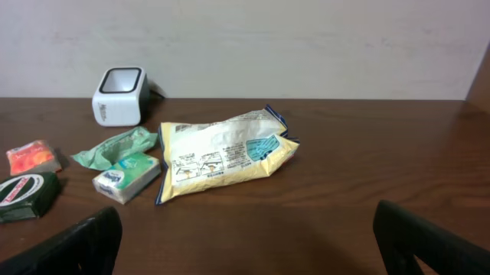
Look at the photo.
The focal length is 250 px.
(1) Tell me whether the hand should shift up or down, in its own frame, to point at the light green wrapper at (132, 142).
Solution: down
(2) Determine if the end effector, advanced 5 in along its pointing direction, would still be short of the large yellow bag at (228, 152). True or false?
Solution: true
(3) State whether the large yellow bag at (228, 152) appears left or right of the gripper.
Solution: left
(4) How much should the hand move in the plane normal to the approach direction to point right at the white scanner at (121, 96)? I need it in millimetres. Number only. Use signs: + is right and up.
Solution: -230, -53
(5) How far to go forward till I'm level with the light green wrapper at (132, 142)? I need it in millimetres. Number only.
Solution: 280
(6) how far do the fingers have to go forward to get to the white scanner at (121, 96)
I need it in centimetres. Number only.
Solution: 37.9
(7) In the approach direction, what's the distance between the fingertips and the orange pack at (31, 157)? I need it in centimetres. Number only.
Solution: 23.2
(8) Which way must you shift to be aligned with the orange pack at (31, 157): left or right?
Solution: left
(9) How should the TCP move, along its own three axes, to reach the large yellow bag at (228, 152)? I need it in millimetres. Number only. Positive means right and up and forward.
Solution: -20, -86, 221
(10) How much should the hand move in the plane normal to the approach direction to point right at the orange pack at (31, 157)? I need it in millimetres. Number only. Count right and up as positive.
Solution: -302, -102
